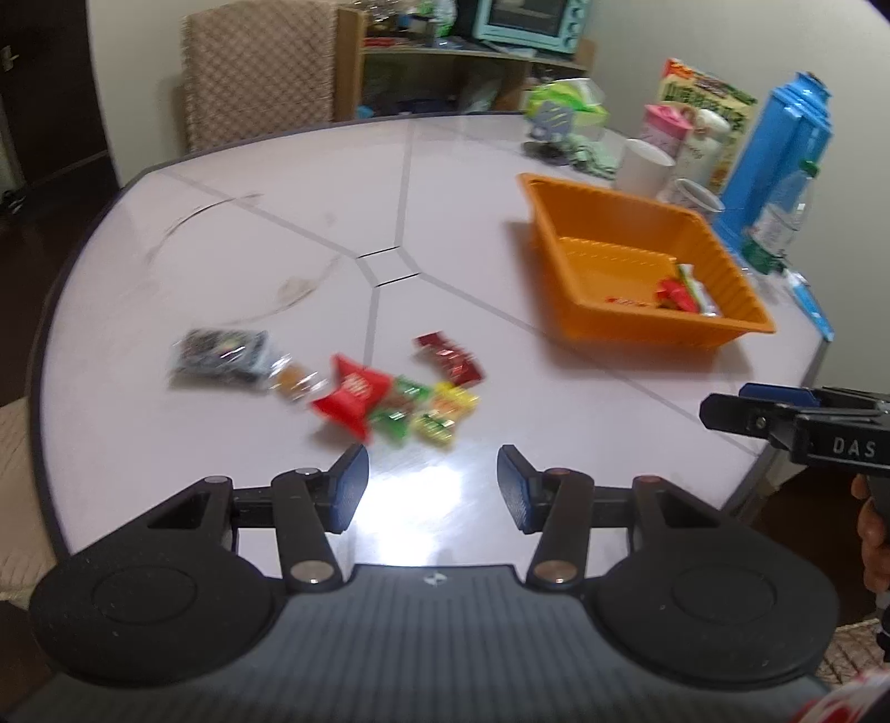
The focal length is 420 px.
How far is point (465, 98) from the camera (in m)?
1.323
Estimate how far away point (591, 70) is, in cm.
120.4
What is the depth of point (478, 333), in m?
0.361
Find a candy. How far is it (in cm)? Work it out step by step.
Position in the image: (461, 370)
Edges: (430, 333), (473, 382)
Span in the image = sqrt((473 - 430)**2 + (382 - 333)**2) = 65 px
True span ~ 5.3 cm
Depth = focal length * true span / span in the image = 420 * 5.3 / 65 = 34.2 cm
